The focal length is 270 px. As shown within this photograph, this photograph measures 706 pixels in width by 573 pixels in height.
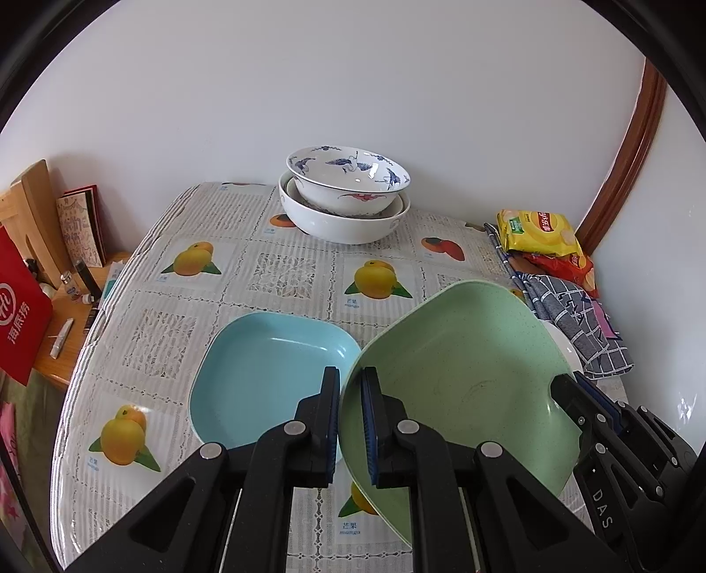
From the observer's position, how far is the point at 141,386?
0.203 metres

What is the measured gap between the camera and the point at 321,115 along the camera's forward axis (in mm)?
380

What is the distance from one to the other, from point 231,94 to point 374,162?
0.288 meters

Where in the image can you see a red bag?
(18, 309)

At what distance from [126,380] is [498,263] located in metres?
0.588

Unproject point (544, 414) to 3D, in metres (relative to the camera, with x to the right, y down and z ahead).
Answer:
(0.128, 0.070, 0.132)

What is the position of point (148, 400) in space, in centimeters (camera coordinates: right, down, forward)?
(-19.2, 9.0, 19.8)

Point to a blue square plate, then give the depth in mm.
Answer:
[269, 375], 239 mm

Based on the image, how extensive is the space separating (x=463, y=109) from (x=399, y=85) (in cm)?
12.5

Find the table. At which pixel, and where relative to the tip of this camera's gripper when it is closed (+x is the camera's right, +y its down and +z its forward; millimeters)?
(274, 273), offset (-92, -76, 197)

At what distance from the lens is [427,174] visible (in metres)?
0.468

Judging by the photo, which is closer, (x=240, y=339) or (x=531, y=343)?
(x=531, y=343)

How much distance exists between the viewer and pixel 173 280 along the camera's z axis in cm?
29.2

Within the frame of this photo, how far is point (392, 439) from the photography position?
75 millimetres

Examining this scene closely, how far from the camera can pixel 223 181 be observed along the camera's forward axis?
0.454 meters

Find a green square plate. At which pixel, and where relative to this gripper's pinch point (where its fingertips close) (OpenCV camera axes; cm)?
[459,388], offset (6.4, 1.2, 1.2)

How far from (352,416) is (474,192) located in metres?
0.545

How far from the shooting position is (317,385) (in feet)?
0.790

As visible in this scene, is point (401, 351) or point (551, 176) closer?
point (401, 351)

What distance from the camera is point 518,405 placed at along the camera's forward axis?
0.141 meters

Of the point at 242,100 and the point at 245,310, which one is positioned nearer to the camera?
the point at 245,310
